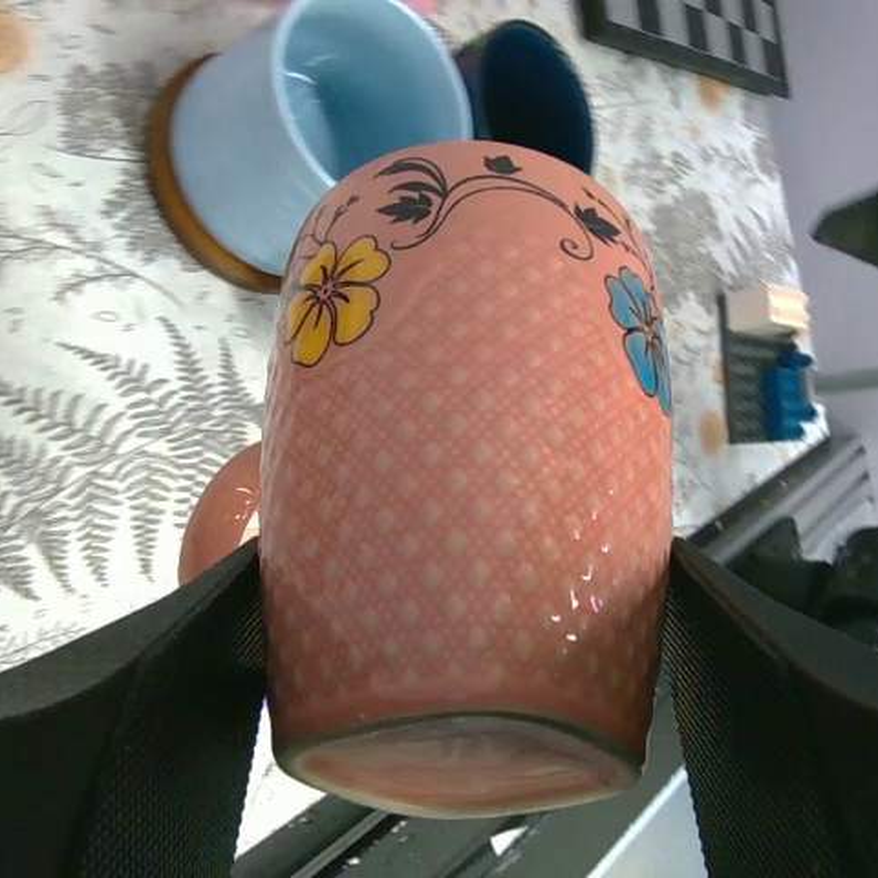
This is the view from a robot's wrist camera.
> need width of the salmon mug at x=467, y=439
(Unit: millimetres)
About 65 mm.
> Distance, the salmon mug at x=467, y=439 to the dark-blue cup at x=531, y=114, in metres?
About 0.357 m apart.
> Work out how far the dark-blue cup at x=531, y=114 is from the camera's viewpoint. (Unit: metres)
That's 0.418 m.
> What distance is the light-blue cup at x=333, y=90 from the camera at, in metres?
It's about 0.365 m away.
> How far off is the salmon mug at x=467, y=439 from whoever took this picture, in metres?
It's 0.109 m away.
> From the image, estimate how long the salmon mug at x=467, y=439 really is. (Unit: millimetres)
Probably 118 mm.
